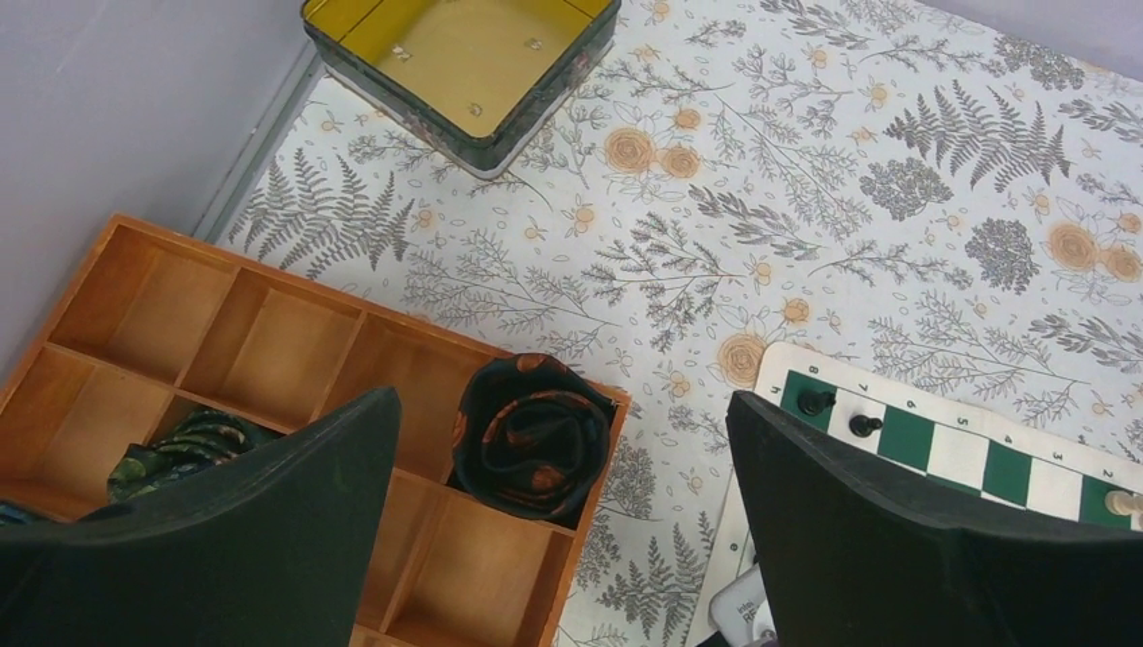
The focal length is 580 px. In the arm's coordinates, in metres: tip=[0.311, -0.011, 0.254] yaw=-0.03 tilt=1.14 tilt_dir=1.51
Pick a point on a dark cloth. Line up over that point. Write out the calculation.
Dark cloth: at (534, 418)
Going straight down, the gripper lands at: (547, 452)
Offset right in the image ≈ -0.009 m
Offset up in the image ≈ 0.018 m
Image right, in the arm's axes = (cos(yaw), sin(yaw)) = (cos(-0.03), sin(-0.03)) = (1.000, -0.030)
Image up, in the arm's axes = (-sin(yaw), cos(yaw)) = (0.030, 1.000)
Move = offset right × image right + offset up × image up = -0.009 × (1.000, -0.030) + 0.018 × (0.030, 1.000) = (-0.008, 0.018) m
Goal = tip + move = (0.311, -0.011) + (-0.008, 0.018) = (0.303, 0.007) m
Length of the move = √((-0.008)² + 0.018²) = 0.01970 m
Lined up already (within 0.02 m)? 0.01970 < 0.02, so yes
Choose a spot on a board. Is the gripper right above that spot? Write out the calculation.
Board: at (950, 441)
Going straight down, the gripper lands at: (547, 452)
Offset right in the image ≈ 0.285 m
Offset up in the image ≈ 0.010 m
Image right, in the arm's axes = (cos(yaw), sin(yaw)) = (cos(-0.03), sin(-0.03)) = (1.000, -0.030)
Image up, in the arm's axes = (-sin(yaw), cos(yaw)) = (0.030, 1.000)
Move = offset right × image right + offset up × image up = 0.285 × (1.000, -0.030) + 0.010 × (0.030, 1.000) = (0.285, 0.001) m
Goal = tip + move = (0.311, -0.011) + (0.285, 0.001) = (0.596, -0.010) m
Length of the move = √(0.285² + 0.001²) = 0.285 m
Lined up (within 0.02 m)? 0.285 ≥ 0.02, so no
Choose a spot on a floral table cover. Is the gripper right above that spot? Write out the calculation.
Floral table cover: at (830, 175)
Going straight down, the gripper lands at: (547, 452)
Offset right in the image ≈ 0.222 m
Offset up in the image ≈ 0.216 m
Image right, in the arm's axes = (cos(yaw), sin(yaw)) = (cos(-0.03), sin(-0.03)) = (1.000, -0.030)
Image up, in the arm's axes = (-sin(yaw), cos(yaw)) = (0.030, 1.000)
Move = offset right × image right + offset up × image up = 0.222 × (1.000, -0.030) + 0.216 × (0.030, 1.000) = (0.228, 0.209) m
Goal = tip + move = (0.311, -0.011) + (0.228, 0.209) = (0.539, 0.198) m
Length of the move = √(0.228² + 0.209²) = 0.309 m
Lined up (within 0.02 m)? 0.309 ≥ 0.02, so no
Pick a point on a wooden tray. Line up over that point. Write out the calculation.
Wooden tray: at (183, 329)
Going straight down, the gripper lands at: (547, 452)
Offset right in the image ≈ -0.245 m
Offset up in the image ≈ 0.082 m
Image right, in the arm's axes = (cos(yaw), sin(yaw)) = (cos(-0.03), sin(-0.03)) = (1.000, -0.030)
Image up, in the arm's axes = (-sin(yaw), cos(yaw)) = (0.030, 1.000)
Move = offset right × image right + offset up × image up = -0.245 × (1.000, -0.030) + 0.082 × (0.030, 1.000) = (-0.243, 0.089) m
Goal = tip + move = (0.311, -0.011) + (-0.243, 0.089) = (0.068, 0.078) m
Length of the move = √((-0.243)² + 0.089²) = 0.259 m
Lined up already (within 0.02 m)? 0.259 ≥ 0.02, so no
